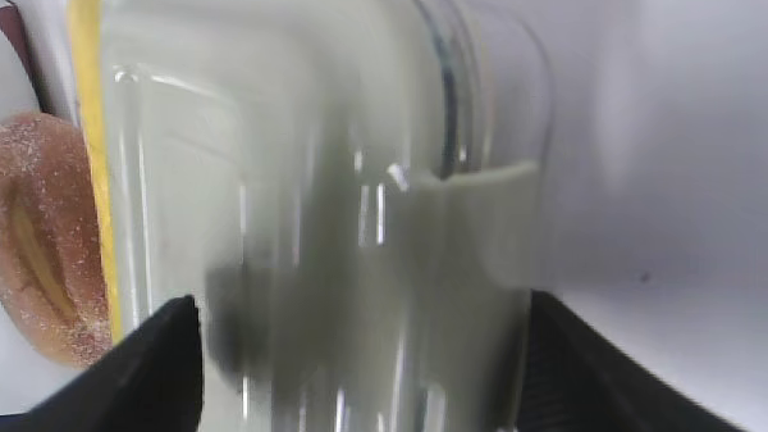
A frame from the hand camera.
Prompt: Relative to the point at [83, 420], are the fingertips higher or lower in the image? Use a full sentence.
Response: The fingertips are higher in the image.

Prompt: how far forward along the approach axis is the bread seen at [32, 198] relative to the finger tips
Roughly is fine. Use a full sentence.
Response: For the fingertips to be even with the bread seen at [32, 198], the arm must advance 13 centimeters.

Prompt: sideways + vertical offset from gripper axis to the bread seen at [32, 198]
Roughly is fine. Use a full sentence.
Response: Aligning the claw with the bread seen at [32, 198] in the tool frame takes 13 centimeters left and 3 centimeters down.

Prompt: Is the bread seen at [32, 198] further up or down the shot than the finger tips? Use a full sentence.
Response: The bread seen at [32, 198] is further up in the shot.

